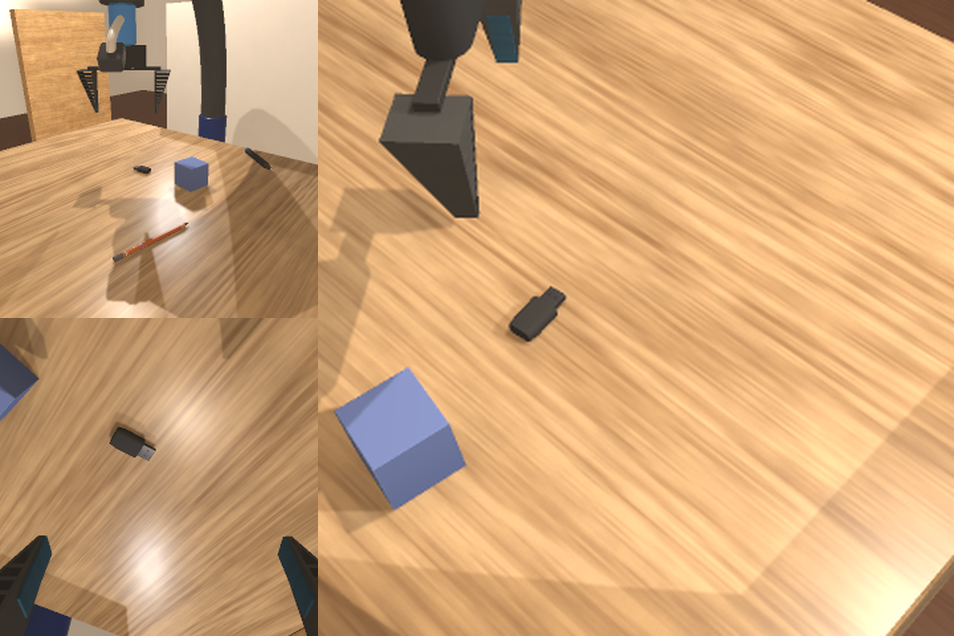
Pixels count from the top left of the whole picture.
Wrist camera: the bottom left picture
Camera-to-USB stick at 131,444 range (cm)? Just the number.
24.3
Give the depth of point 159,513 relative to the camera. (in cm) Just the number.
29.9
I want to know how far point 161,599 is from the camera. (in cm) Just the number.
38.0
Is the camera more than 40 cm away from point 262,434? Reply YES or NO.
NO
Let me check the distance from the USB stick at 131,444 to point 72,407. (in cm) Just the number.
5.6
Point 281,530 further away than point 279,451? Reply YES or NO.
YES
Tell me the distance from the viewpoint to point 141,586. (in cm) Just the number.
36.6
